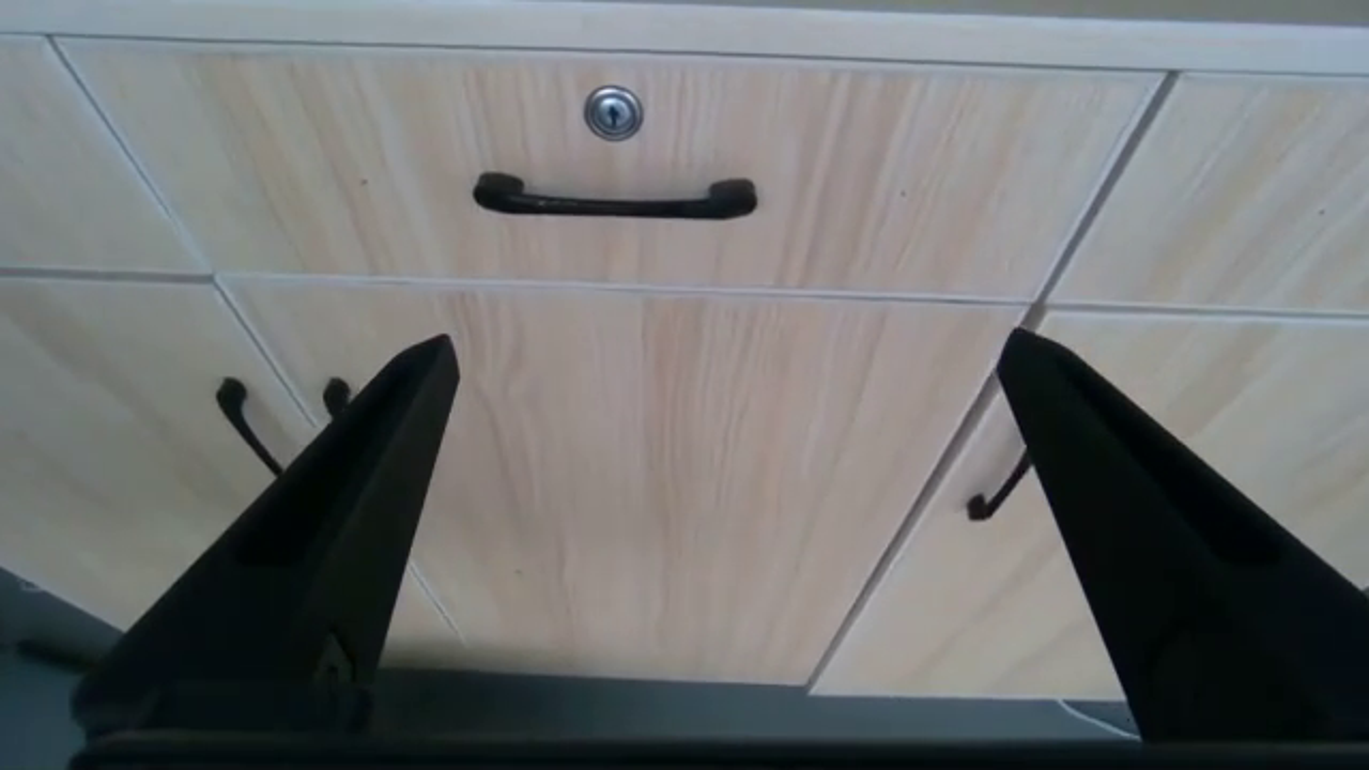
Q1. Do you know how wide the round lock is? (Unit: mm)
A1. 20 mm

Q2. What distance separates the round lock from the camera? (Unit: mm)
A2. 249 mm

